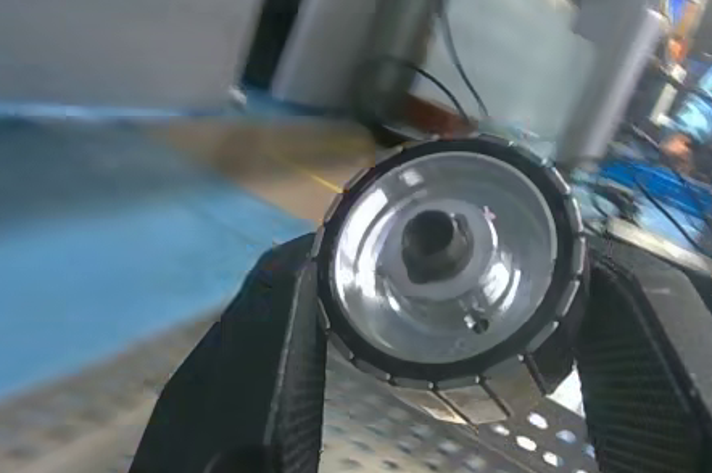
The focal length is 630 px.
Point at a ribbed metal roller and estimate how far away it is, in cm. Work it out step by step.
Pixel: (451, 245)
Endpoints: (437, 140), (469, 421)
Apparent size = √((469 - 437)² + (421 - 140)²) = 283 px
Physical size ≈ 4.3 cm
Depth = focal length × physical size / apparent size = 630 × 4.3 / 283 = 9.6 cm
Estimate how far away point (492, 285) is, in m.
0.090
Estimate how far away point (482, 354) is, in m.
0.084
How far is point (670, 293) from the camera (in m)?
0.076
